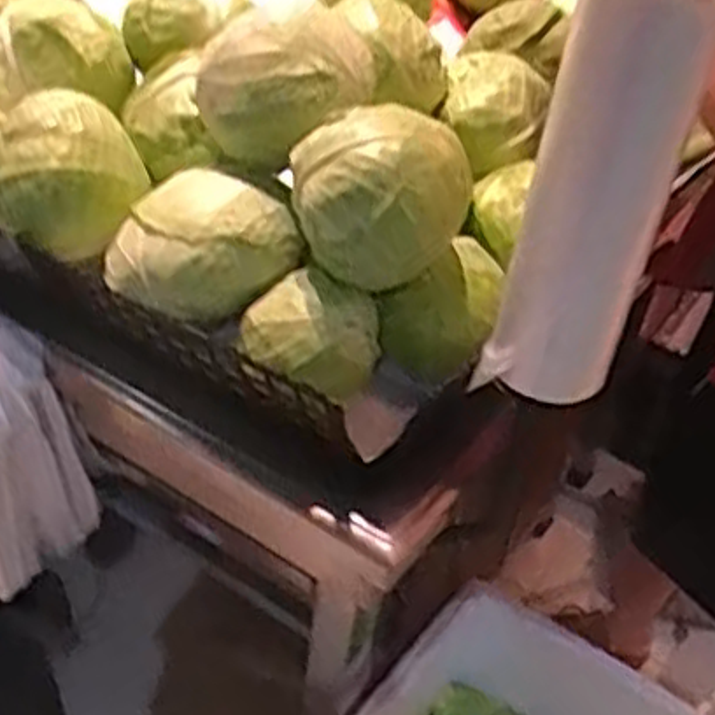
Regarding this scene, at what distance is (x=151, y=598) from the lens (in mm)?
1659

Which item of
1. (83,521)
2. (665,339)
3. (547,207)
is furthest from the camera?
(665,339)

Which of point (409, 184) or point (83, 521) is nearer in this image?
point (409, 184)

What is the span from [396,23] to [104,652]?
3.460 feet

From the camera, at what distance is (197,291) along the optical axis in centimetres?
93.3

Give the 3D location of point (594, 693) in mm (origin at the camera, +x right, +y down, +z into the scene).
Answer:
(340, 480, 1471)

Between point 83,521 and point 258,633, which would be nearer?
point 83,521

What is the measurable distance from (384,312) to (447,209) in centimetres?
10.9

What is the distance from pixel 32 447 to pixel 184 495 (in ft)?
0.568

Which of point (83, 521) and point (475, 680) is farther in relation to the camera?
point (475, 680)

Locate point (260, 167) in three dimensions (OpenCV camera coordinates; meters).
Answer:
(-0.090, -0.175, 0.969)

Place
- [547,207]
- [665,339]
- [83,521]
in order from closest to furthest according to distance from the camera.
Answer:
[547,207] < [83,521] < [665,339]

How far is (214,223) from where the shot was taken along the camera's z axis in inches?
35.78

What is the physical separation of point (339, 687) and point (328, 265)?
638 millimetres

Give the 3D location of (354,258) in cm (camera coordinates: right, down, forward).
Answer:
(-0.2, -8.3, 88.2)

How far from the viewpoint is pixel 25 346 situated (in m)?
1.055

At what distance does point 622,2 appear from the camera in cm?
65.3

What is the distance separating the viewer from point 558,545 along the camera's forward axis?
1.875 meters

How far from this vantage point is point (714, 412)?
4.232 ft

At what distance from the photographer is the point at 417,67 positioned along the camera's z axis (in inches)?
42.35

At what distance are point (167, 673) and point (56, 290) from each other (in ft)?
2.467

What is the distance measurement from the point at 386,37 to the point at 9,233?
1.385 ft

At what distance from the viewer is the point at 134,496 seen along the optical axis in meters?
1.269
